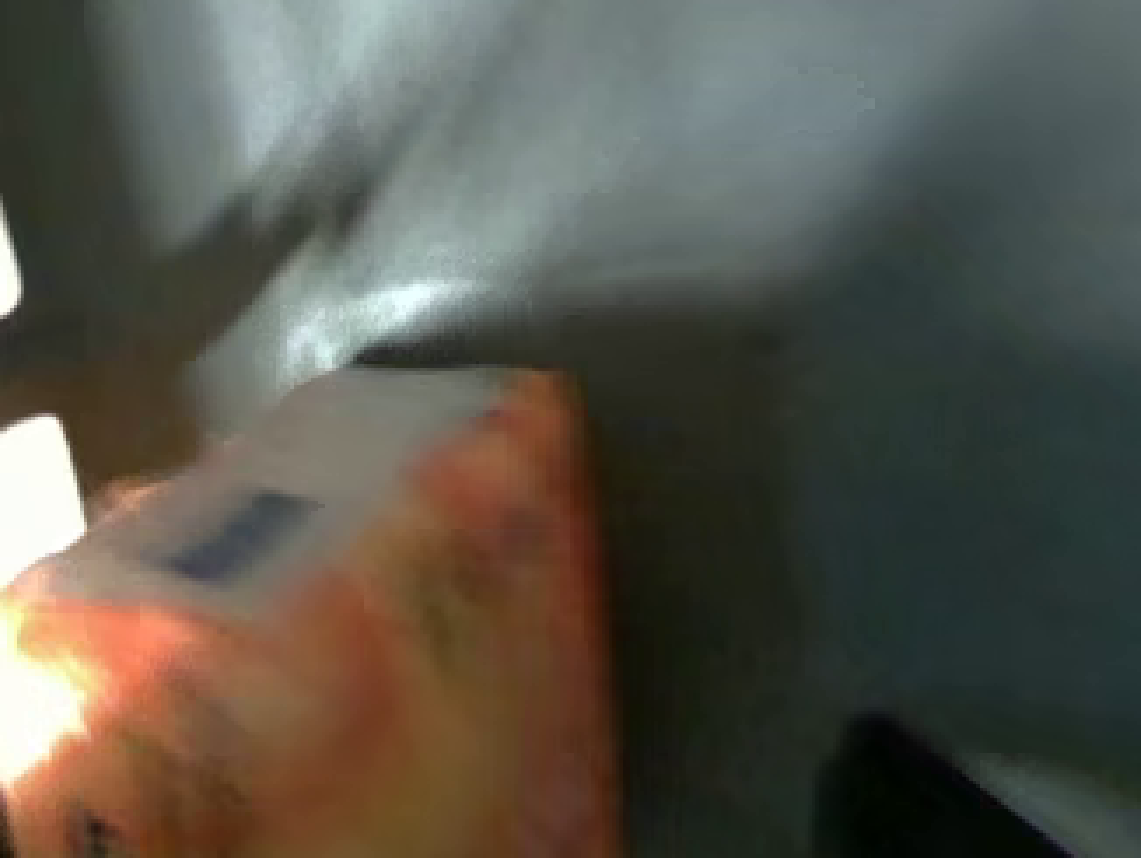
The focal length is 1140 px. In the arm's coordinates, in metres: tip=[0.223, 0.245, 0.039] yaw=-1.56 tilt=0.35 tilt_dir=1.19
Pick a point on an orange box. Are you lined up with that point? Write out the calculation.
Orange box: at (341, 691)
Going straight down, the gripper lands at: (472, 779)
Error right in the picture ≈ -0.001 m
Error up in the picture ≈ 0.023 m
Picture right, in the arm's axes = (cos(yaw), sin(yaw)) = (cos(-1.56), sin(-1.56)) = (0.011, -1.000)
Picture up, in the arm's axes = (-sin(yaw), cos(yaw)) = (1.000, 0.011)
Move = error right * picture right + error up * picture up = -0.001 * (0.011, -1.000) + 0.023 * (1.000, 0.011) = (0.023, 0.001) m
Goal = tip + move = (0.223, 0.245) + (0.023, 0.001) = (0.246, 0.246) m
Length of the move = sqrt(0.023^2 + 0.001^2) = 0.023 m
Lined up (within 0.02 m)? 0.023 >= 0.02, so no
